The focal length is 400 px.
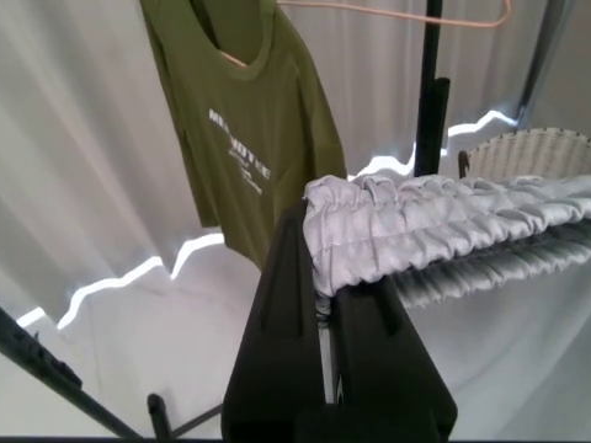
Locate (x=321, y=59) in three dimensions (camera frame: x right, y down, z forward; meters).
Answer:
(0.083, -0.513, 1.272)

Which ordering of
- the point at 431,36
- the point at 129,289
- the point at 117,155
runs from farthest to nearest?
the point at 129,289, the point at 117,155, the point at 431,36

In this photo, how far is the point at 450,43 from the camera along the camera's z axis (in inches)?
57.30

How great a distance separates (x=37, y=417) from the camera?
1091 millimetres

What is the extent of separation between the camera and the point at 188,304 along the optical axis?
1.312 metres

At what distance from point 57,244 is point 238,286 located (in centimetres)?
59.4

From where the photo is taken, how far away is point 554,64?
144.1 centimetres

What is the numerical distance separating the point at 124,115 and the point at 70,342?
2.482ft

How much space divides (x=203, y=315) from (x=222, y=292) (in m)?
0.102

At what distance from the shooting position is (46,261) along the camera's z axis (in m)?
1.236

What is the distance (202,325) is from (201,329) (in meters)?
0.013

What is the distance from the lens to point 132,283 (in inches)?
55.34

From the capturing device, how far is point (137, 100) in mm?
1085

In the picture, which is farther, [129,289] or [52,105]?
[129,289]

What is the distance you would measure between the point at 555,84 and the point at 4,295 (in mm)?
2003

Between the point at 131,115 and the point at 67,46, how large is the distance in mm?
231

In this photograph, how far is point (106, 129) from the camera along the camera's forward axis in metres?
1.090

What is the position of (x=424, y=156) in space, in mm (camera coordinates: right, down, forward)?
(229, -115, 724)

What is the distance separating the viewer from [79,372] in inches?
46.63

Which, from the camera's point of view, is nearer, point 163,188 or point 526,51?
point 163,188

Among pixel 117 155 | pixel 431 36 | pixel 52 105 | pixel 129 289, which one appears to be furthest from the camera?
pixel 129 289

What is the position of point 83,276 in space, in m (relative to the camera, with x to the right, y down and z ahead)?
(-0.739, 0.192, 1.353)

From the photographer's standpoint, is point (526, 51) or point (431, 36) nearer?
point (431, 36)
